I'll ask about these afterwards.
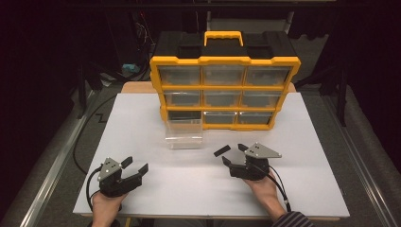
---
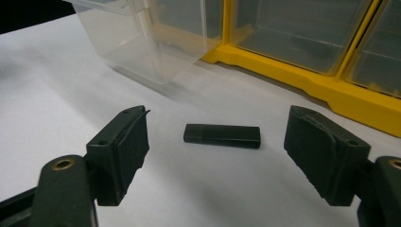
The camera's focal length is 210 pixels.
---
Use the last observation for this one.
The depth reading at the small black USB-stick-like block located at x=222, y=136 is sixteen centimetres.
